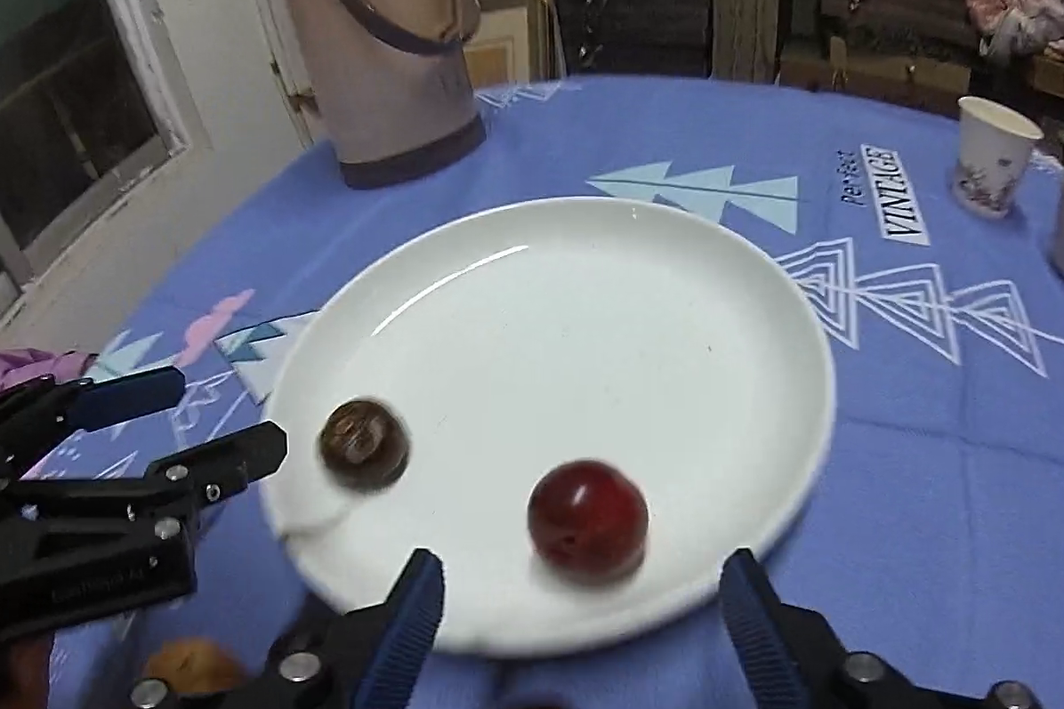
> When you look at this picture and think about how far things are from the camera, which would you say is nearer, the paper cup at (x=995, y=159) or the tall beige thermos jug at (x=385, y=17)? Tell me briefly.
The paper cup.
> Would you mind estimating how wide the red plum at (x=587, y=519) is in meters? Tell me briefly.
0.038 m wide.
> Between the dark brown fruit at (x=365, y=444) and the white plate at (x=590, y=302), what's closest to the camera? Tell me briefly.
The dark brown fruit.
